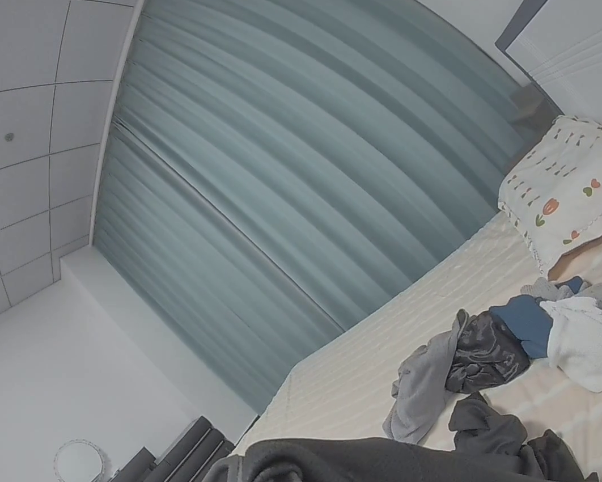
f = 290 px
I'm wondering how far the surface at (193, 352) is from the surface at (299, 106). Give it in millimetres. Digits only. 2588
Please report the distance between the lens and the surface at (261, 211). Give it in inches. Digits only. 77.9
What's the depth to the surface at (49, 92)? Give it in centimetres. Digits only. 153.0
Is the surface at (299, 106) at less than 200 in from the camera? yes
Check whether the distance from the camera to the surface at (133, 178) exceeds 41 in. yes
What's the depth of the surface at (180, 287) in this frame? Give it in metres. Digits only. 2.609
